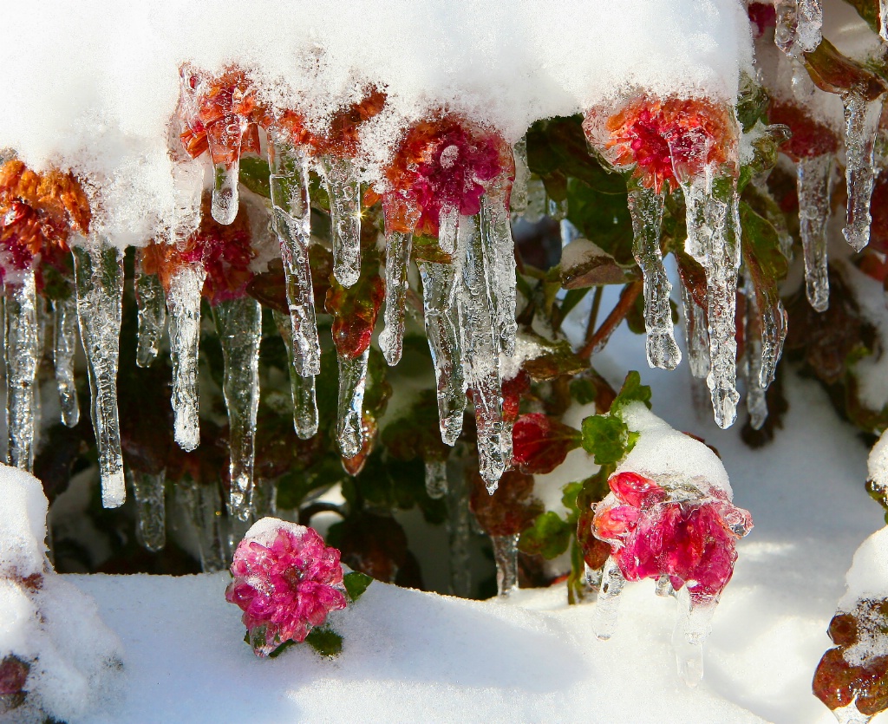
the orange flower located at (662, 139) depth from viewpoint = 40.7 cm.
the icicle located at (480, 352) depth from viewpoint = 44.4 cm.
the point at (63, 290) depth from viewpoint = 47.3 cm.
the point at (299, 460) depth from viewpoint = 55.5 cm.
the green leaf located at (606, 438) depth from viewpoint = 46.7 cm.
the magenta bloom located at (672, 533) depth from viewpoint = 42.3 cm.
